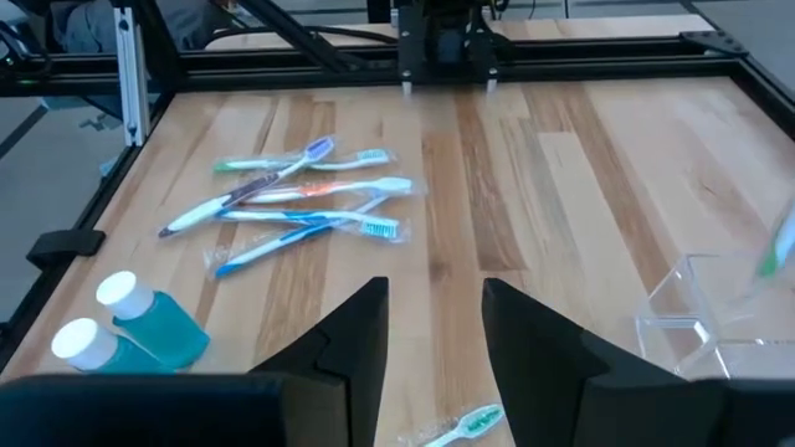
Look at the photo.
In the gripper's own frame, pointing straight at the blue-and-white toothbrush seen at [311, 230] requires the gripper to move down.
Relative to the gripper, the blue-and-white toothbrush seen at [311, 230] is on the left.
